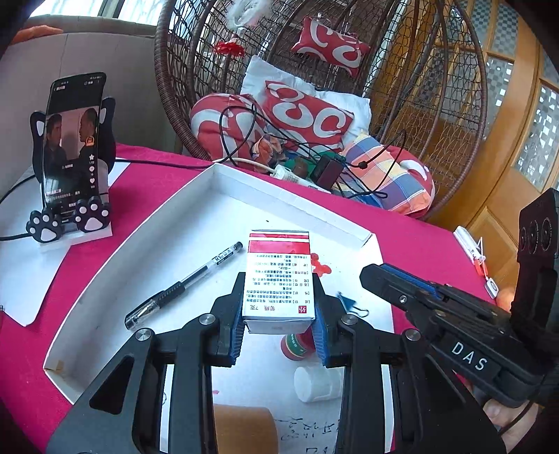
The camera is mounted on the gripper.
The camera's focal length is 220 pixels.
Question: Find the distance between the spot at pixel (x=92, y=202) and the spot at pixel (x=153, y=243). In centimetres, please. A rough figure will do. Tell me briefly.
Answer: I get 8 centimeters.

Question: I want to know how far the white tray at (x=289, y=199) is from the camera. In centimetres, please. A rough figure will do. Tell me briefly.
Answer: Maybe 29 centimeters.

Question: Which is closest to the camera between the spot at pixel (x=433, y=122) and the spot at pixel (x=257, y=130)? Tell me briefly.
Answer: It's the spot at pixel (x=257, y=130).

